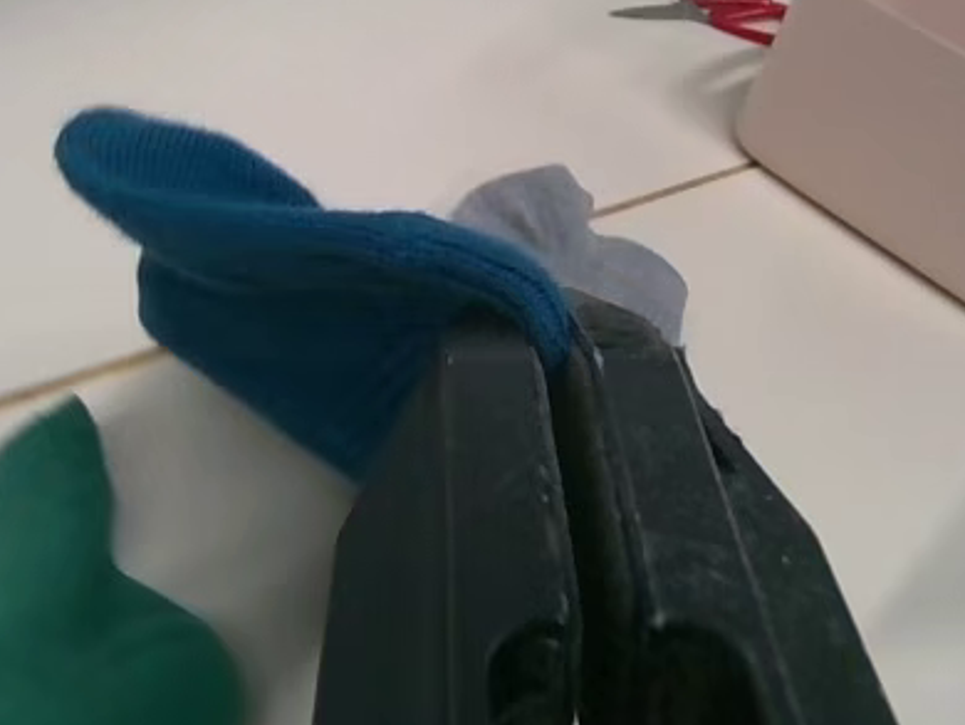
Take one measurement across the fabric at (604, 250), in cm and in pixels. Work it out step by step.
Real size ≈ 8.2 cm
Edges: (490, 182), (684, 299)
Size in pixels = √((684 - 490)² + (299 - 182)²) = 227 px
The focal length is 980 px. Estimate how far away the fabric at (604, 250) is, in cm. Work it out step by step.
Depth = focal length · real size / size in pixels = 980 · 8.2 / 227 = 35.4 cm
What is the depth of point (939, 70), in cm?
40.7
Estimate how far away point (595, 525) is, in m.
0.06
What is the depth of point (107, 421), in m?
0.24
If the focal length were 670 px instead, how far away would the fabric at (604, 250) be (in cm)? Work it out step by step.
Depth = focal length · real size / size in pixels = 670 · 8.2 / 227 = 24.2 cm
